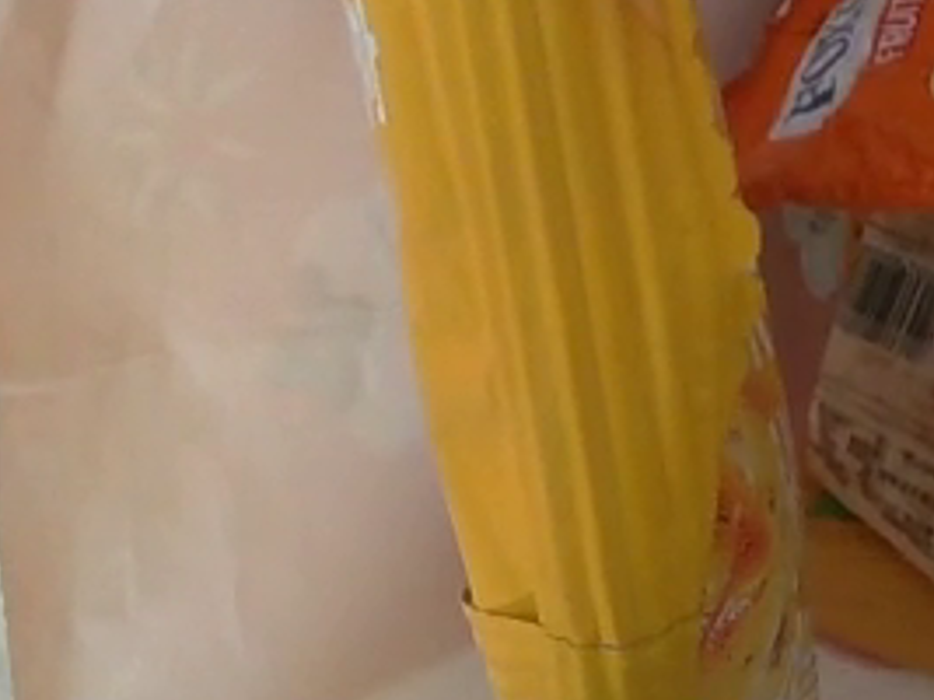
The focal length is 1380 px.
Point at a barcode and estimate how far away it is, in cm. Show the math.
Location: (893, 306)
Edges: (882, 348), (911, 261)
Apparent span = sqrt((911 - 882)^2 + (348 - 261)^2) = 92 px
True span ≈ 1.5 cm
Depth = focal length * true span / apparent span = 1380 * 1.5 / 92 = 22.5 cm
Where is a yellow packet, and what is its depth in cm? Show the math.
Location: (575, 229)
Edges: (404, 218), (730, 153)
Apparent span = sqrt((730 - 404)^2 + (218 - 153)^2) = 332 px
True span ≈ 1.7 cm
Depth = focal length * true span / apparent span = 1380 * 1.7 / 332 = 7.1 cm
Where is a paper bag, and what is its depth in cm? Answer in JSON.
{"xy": [194, 638], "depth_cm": 16.7}
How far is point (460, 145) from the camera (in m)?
0.069
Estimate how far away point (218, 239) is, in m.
0.167
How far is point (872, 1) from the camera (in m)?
0.210
